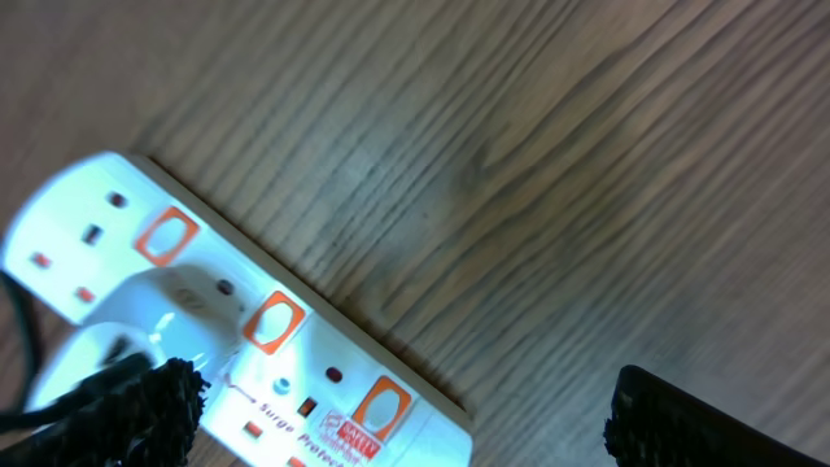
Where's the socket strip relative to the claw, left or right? left
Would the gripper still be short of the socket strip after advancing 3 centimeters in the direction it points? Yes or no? yes
